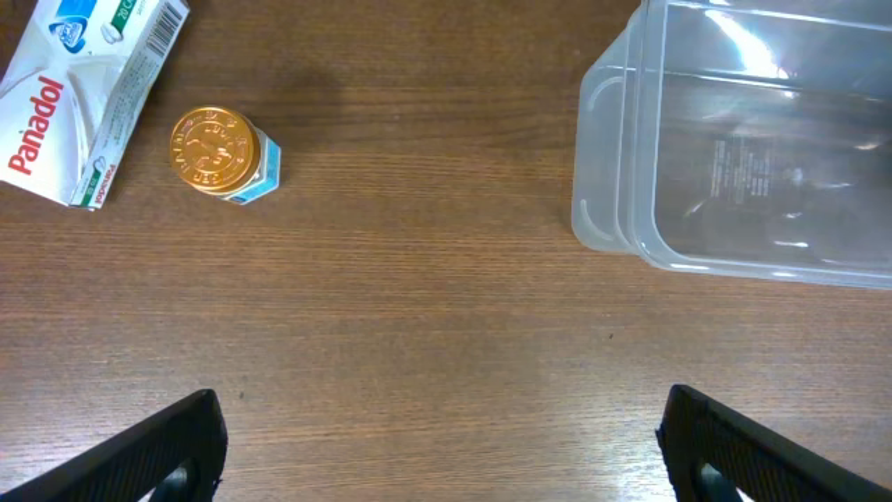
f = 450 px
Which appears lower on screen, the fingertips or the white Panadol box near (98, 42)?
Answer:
The fingertips.
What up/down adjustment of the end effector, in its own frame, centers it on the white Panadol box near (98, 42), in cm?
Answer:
6.8 cm up.
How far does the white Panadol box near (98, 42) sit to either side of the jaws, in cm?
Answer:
17.1 cm to the left.
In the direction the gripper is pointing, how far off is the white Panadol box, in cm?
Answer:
Approx. 17.1 cm.
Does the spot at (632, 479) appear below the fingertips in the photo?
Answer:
Yes.
